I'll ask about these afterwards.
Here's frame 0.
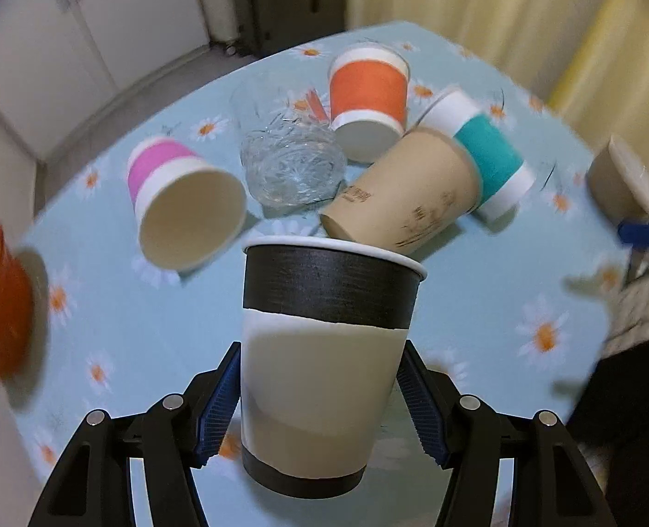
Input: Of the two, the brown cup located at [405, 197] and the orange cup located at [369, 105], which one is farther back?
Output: the orange cup
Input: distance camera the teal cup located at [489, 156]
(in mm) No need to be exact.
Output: 162 mm
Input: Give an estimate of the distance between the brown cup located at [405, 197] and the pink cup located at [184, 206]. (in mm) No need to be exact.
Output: 123 mm
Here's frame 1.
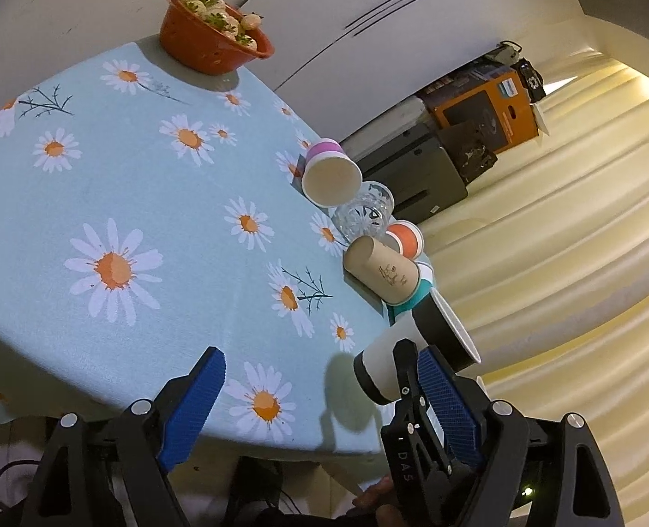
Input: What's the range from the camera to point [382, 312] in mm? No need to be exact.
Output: 386 mm
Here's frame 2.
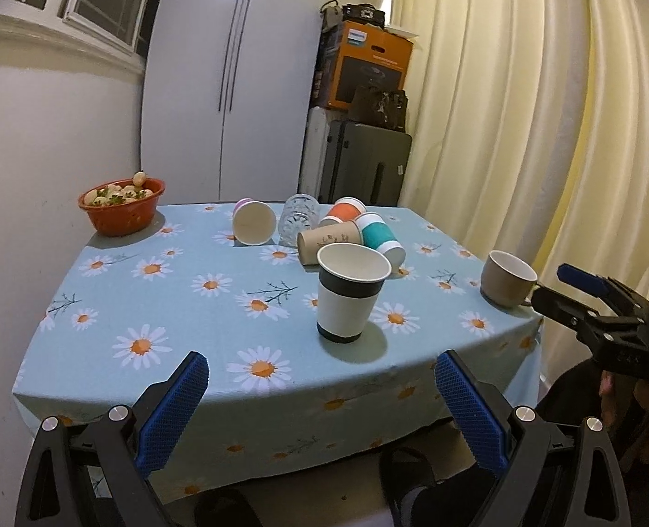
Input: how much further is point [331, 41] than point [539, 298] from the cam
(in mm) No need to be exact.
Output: 1103 mm
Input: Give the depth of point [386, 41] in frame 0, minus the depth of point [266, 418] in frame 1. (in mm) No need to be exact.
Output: 148 mm
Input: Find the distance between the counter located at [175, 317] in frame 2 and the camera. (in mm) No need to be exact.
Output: 292 mm
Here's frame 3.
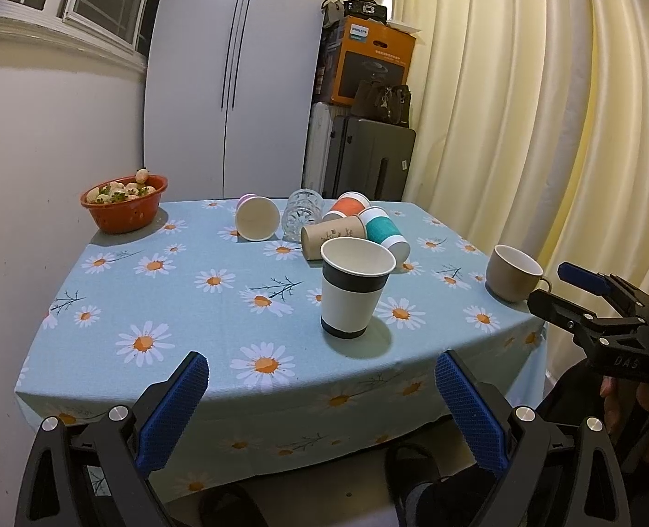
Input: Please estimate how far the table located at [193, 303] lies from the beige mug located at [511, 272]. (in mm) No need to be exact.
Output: 456 mm
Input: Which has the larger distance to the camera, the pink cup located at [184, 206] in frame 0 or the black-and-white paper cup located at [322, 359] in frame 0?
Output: the pink cup
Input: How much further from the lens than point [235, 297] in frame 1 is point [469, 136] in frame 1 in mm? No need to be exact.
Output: 925 mm
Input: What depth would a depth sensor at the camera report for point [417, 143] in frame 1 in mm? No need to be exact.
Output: 1215 mm
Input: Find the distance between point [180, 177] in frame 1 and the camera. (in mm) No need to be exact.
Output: 204 mm
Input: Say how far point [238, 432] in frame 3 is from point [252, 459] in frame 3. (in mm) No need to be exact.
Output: 89 mm
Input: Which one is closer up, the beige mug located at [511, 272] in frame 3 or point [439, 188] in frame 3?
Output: the beige mug located at [511, 272] in frame 3
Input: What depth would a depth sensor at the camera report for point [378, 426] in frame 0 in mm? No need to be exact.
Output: 98 mm
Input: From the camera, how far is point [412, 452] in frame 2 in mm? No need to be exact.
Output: 533 mm
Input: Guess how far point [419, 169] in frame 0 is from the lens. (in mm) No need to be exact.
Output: 147 mm
